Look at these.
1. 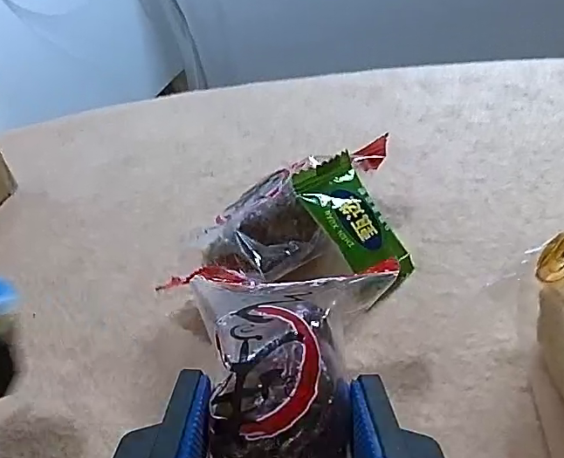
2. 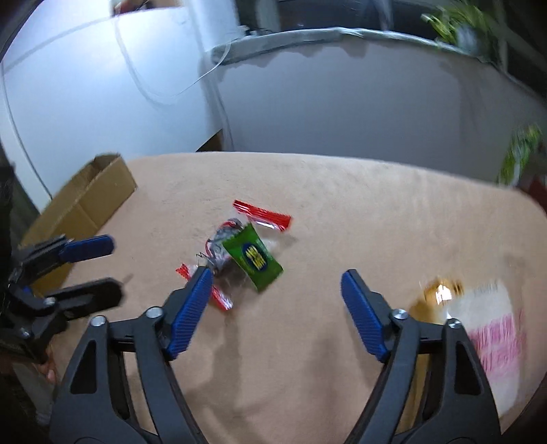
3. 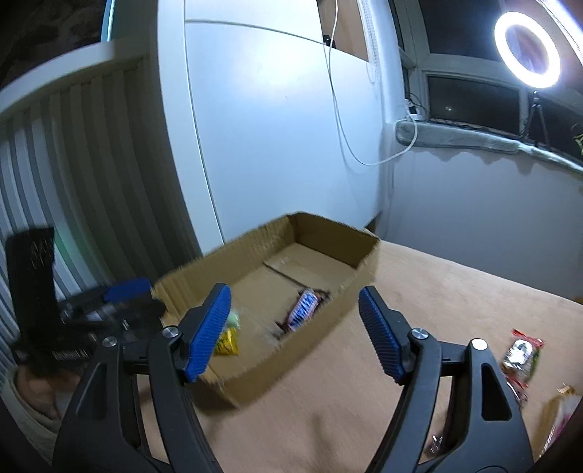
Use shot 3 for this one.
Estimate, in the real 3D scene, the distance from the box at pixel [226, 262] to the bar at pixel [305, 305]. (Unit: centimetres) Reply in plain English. That's roughly 13.3 centimetres.
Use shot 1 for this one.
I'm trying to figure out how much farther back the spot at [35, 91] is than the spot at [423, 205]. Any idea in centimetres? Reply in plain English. Depth difference is 36.7 centimetres.
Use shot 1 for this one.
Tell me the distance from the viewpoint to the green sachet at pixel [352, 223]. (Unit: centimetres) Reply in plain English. 17.6 centimetres from the camera.
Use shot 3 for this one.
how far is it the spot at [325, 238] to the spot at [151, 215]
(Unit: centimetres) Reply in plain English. The distance is about 30.0 centimetres.
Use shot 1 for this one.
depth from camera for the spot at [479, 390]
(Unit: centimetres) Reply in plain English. Depth: 13.9 centimetres.
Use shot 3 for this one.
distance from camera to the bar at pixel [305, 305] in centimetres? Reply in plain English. 24.8 centimetres from the camera.
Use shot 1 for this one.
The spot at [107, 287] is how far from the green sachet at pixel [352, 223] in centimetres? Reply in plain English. My estimate is 11.2 centimetres.
